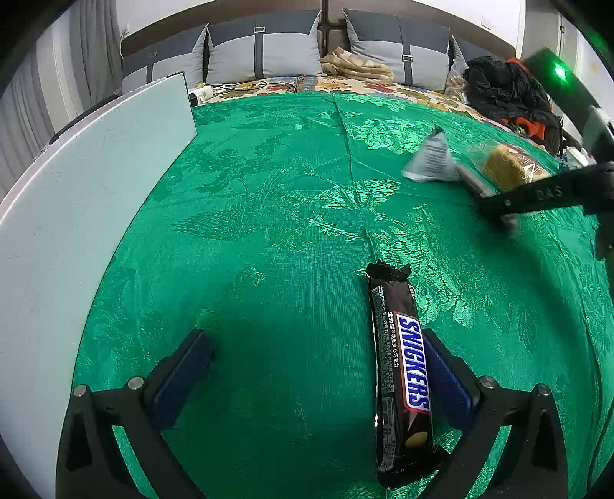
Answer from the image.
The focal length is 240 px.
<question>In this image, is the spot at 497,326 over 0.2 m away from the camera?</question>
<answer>nope</answer>
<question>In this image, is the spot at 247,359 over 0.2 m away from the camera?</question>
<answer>nope</answer>
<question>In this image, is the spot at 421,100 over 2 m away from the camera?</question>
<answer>nope</answer>
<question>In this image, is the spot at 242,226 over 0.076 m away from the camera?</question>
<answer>yep</answer>
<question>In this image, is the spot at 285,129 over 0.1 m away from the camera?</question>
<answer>yep</answer>
